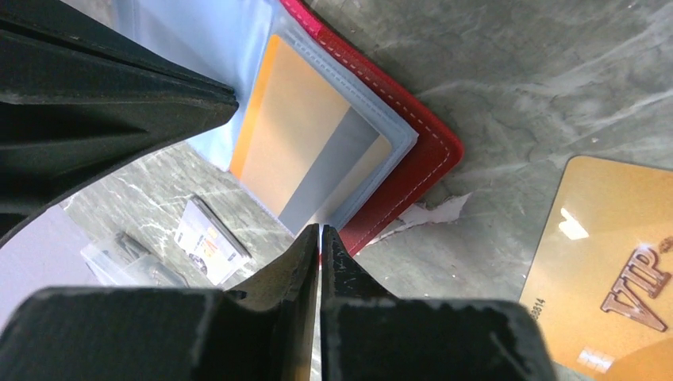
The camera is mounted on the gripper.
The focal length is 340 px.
left or right to line up w/ the red card holder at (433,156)?
right

How far do the arm's fingertips sit from the gold VIP card at (597,297)? [mm]
99

What's the range from the camera to the red card holder? [mm]
109

